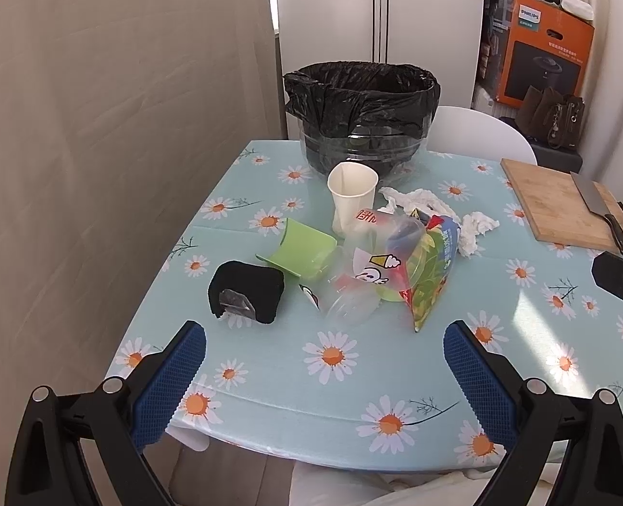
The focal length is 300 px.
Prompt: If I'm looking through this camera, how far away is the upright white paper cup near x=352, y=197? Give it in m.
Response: Around 0.352 m.

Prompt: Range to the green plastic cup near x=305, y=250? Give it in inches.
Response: The green plastic cup near x=305, y=250 sits about 15.1 in away.

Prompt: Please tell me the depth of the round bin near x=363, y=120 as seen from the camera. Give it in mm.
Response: The round bin near x=363, y=120 sits about 369 mm away.

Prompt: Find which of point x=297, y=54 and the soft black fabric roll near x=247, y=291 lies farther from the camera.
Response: Point x=297, y=54.

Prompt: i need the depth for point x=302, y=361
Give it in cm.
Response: Roughly 30.7 cm.

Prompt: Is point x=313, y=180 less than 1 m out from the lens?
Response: yes

